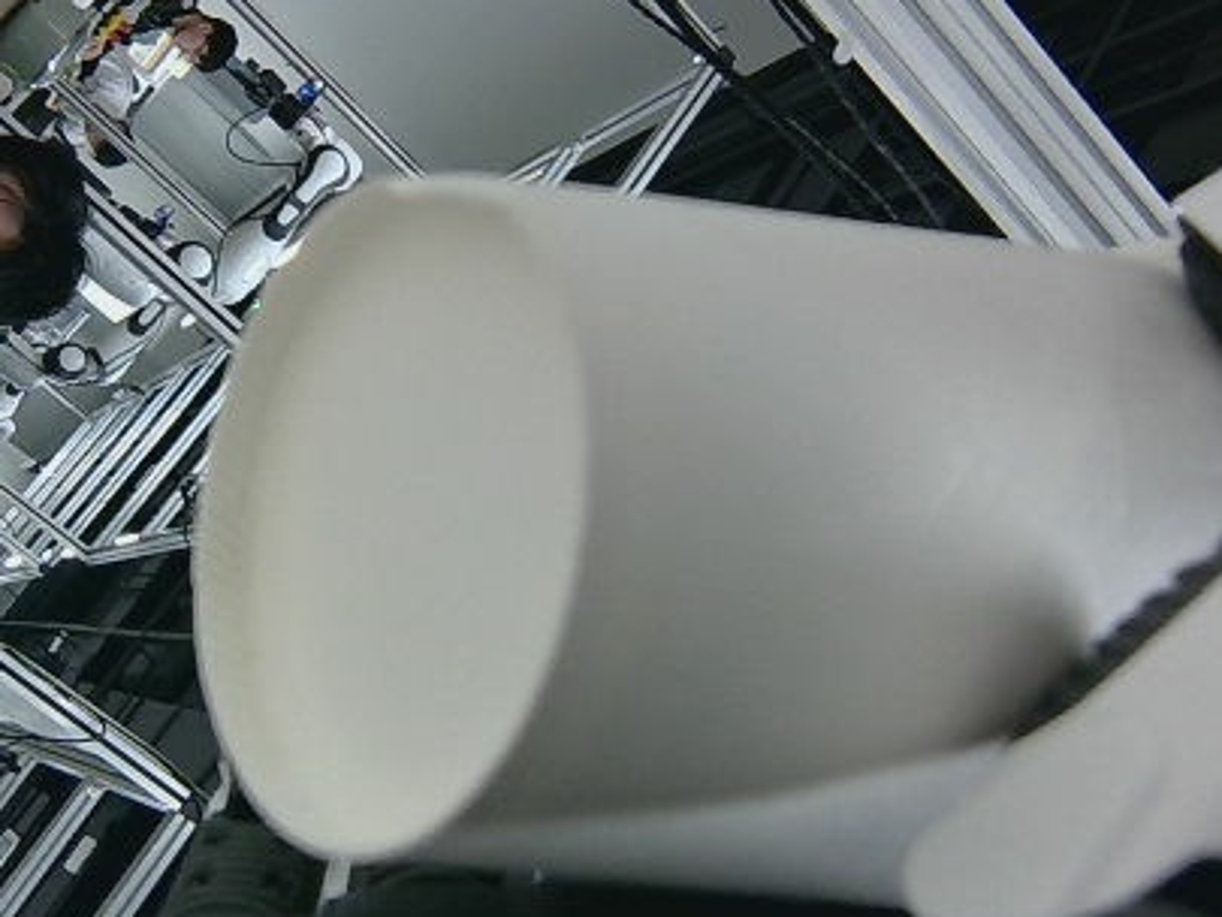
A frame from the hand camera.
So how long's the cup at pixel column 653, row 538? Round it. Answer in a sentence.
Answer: From one end to the other, the cup at pixel column 653, row 538 is roughly 8 cm.
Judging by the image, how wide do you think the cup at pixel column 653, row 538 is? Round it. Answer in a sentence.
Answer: The physical width of the cup at pixel column 653, row 538 comes out to 5 cm.
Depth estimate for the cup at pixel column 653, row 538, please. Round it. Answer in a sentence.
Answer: The camera is separated from the cup at pixel column 653, row 538 by 10 cm.
